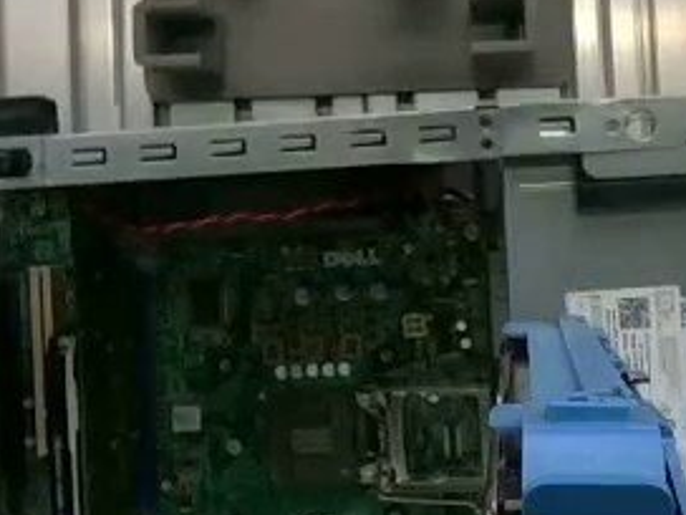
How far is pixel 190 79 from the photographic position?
494 millimetres

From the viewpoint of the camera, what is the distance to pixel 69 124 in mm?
515

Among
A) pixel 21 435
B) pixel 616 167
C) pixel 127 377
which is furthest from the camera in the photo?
pixel 21 435

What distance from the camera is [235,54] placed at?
0.492 meters

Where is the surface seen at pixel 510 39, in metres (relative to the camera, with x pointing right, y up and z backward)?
(0.076, 0.099, -0.445)

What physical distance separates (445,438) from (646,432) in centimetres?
34.1

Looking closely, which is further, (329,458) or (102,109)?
(102,109)

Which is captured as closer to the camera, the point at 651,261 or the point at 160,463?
the point at 651,261

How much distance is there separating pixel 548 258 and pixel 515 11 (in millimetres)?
164

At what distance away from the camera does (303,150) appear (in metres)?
0.320

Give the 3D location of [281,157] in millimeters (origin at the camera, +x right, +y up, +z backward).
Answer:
(-18, 31, -321)

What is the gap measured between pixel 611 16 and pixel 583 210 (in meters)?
0.192

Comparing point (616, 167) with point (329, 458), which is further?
point (329, 458)

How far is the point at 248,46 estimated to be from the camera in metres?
0.491

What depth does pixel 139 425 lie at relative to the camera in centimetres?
47.3

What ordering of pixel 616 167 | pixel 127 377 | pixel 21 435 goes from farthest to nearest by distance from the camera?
pixel 21 435 > pixel 127 377 > pixel 616 167

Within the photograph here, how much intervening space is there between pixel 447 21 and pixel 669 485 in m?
0.384

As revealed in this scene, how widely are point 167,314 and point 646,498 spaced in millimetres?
389

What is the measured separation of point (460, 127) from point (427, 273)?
6.37 inches

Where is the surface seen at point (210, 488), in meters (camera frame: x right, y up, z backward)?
(-0.059, -0.106, -0.485)

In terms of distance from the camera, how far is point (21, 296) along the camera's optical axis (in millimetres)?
495

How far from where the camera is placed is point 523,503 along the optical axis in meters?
0.119

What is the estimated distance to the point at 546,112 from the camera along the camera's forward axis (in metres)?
0.310
